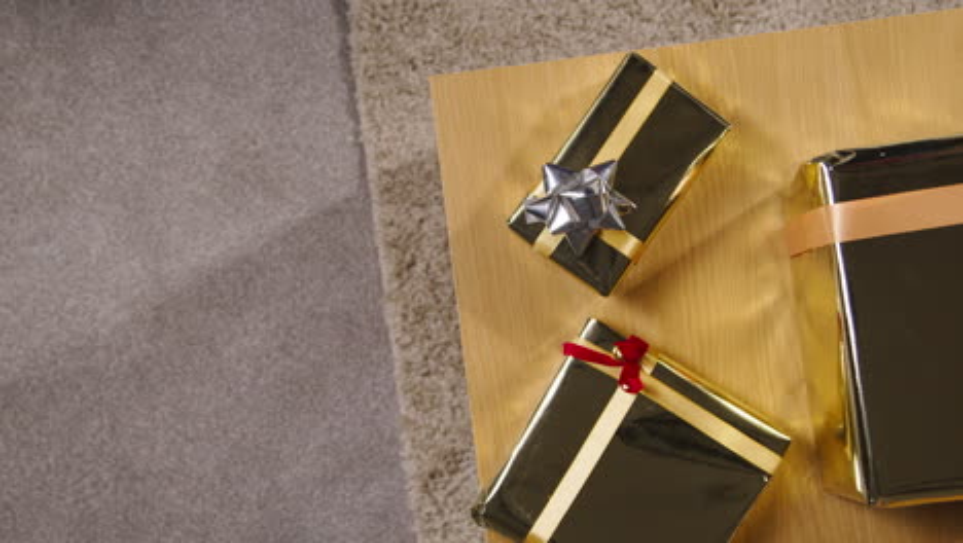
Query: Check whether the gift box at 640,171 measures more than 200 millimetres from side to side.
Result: No.
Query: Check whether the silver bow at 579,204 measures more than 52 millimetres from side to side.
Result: Yes.
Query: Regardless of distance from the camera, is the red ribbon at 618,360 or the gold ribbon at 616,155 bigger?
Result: The gold ribbon.
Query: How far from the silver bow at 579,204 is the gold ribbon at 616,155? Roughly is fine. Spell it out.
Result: Fifty-eight millimetres.
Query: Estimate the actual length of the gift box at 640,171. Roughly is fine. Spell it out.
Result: One hundred seventy-five millimetres.
